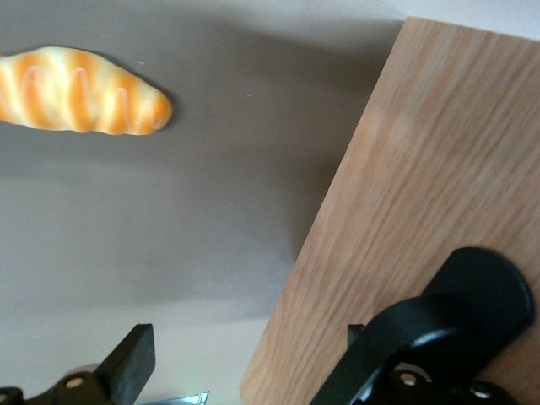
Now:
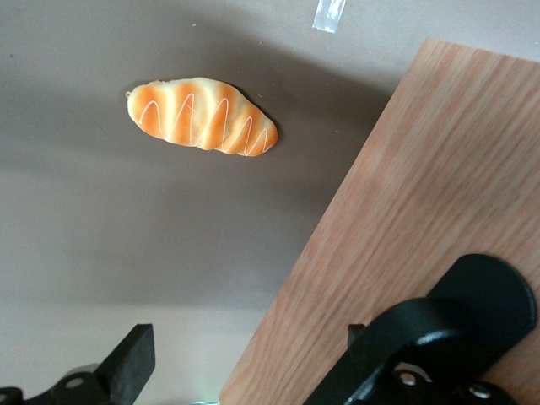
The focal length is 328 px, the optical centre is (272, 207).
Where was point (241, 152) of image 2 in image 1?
[127, 131]
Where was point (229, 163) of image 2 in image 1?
[127, 145]
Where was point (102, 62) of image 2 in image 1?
out of view
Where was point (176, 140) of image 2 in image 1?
[37, 124]
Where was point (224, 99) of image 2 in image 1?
[77, 70]
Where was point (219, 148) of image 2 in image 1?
[97, 128]
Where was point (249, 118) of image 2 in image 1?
[119, 89]
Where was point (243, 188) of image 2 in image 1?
[153, 172]
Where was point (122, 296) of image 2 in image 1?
[52, 301]
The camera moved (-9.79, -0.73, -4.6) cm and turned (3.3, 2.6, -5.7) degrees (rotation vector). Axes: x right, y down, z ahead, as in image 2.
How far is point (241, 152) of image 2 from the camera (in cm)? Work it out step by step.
In image 1: (127, 131)
Lens distortion: small
Corrected for the turn = (127, 131) rotated by (-3.3, -2.6, 5.7) degrees = (118, 134)
Parallax in x = 118 − 241 = -123 px
Pixels from centre = 118 − 272 = -154 px
Depth = (focal length × move right − pixels from centre × move ahead) / parallax = (328 × (-9.79) − (-154) × (-4.6)) / (-123) = (-3211.12 − 708.4) / (-123) = -3919.52 / (-123) = 31.9 cm
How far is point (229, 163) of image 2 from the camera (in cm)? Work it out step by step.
In image 1: (127, 145)
Lens distortion: small
Corrected for the turn = (127, 145) rotated by (-3.3, -2.6, 5.7) degrees = (117, 148)
Parallax in x = 117 − 229 = -112 px
Pixels from centre = 117 − 272 = -155 px
Depth = (focal length × move right − pixels from centre × move ahead) / parallax = (328 × (-9.79) − (-155) × (-4.6)) / (-112) = (-3211.12 − 713) / (-112) = -3924.12 / (-112) = 35.0 cm
